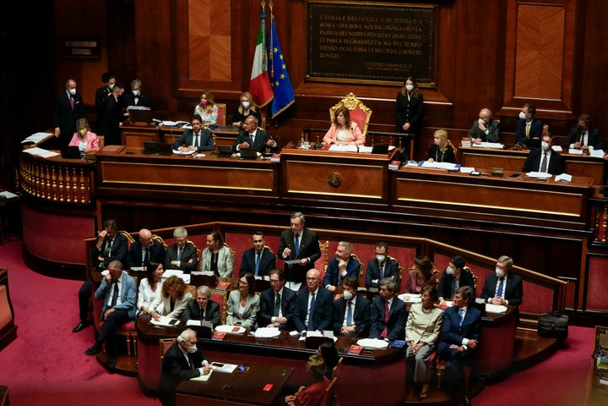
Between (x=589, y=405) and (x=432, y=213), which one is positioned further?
(x=432, y=213)

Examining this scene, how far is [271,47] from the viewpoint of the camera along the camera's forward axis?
1376 cm

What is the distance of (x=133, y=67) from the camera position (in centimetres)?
1521

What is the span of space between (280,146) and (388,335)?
5472mm

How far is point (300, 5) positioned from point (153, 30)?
214 cm

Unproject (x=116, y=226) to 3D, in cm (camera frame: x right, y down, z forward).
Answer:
(-198, 24, 1071)

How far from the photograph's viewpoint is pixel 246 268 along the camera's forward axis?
10.5 m

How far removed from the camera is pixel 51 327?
10.7m

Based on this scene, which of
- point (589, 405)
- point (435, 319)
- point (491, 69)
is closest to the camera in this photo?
point (589, 405)

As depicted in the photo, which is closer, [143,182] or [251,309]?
[251,309]

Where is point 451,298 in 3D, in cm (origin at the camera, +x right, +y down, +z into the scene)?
(144, 93, 993)

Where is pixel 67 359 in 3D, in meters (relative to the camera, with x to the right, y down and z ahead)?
(-2.31, 1.53, 9.94)

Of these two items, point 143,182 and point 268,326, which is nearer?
point 268,326

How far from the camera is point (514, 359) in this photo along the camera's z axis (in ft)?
31.4

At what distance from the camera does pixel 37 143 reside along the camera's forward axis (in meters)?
12.8

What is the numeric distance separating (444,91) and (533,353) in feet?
15.8

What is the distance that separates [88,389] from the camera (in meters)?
9.20

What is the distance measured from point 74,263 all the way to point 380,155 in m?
3.82

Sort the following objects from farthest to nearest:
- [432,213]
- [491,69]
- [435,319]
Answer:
1. [491,69]
2. [432,213]
3. [435,319]

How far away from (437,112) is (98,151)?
4.53m

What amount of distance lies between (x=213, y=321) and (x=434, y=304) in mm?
2053

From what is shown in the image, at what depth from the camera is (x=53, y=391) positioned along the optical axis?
31.4 ft

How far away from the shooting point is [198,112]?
13.8 meters
